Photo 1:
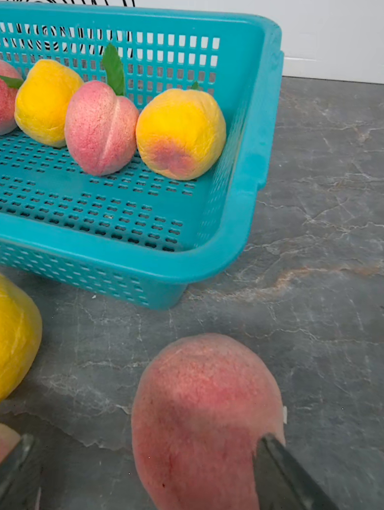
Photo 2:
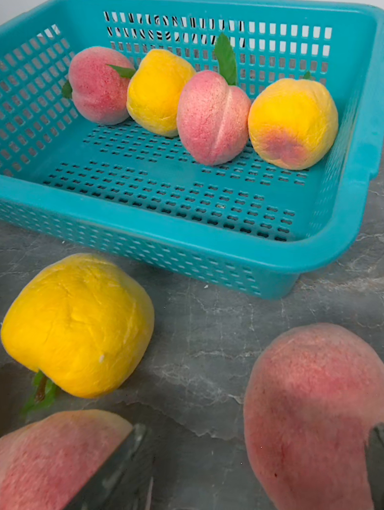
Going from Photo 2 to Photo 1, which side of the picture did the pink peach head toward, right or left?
left

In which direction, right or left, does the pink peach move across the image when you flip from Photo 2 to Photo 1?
left

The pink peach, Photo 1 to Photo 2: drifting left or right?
right

